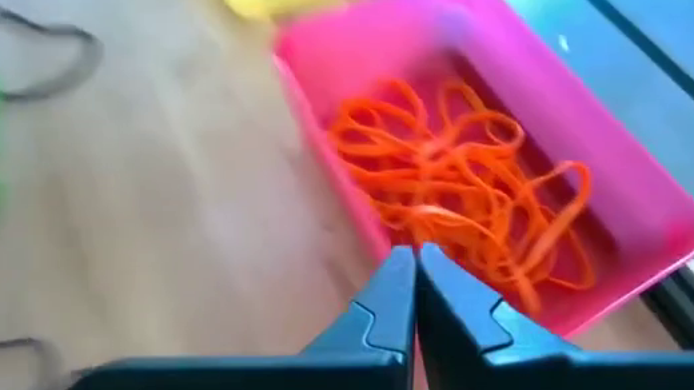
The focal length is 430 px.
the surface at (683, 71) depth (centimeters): 122
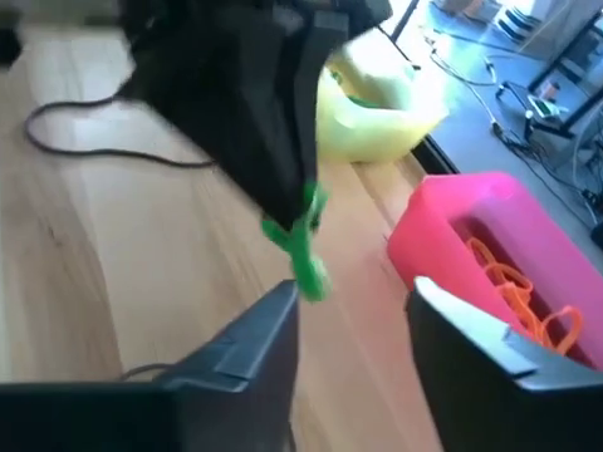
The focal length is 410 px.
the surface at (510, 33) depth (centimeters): 440
